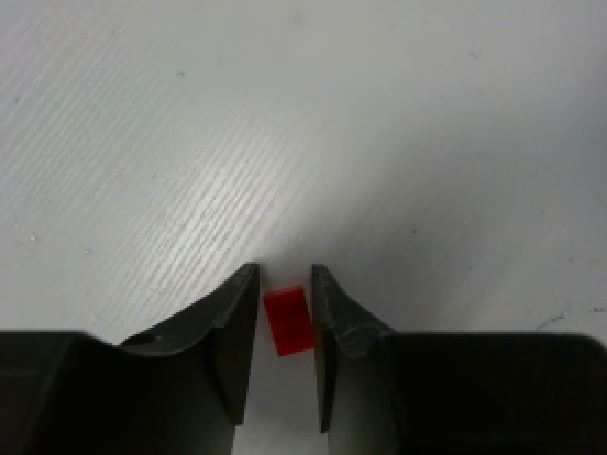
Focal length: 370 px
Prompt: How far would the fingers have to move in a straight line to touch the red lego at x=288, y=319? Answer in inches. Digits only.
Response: 0.7

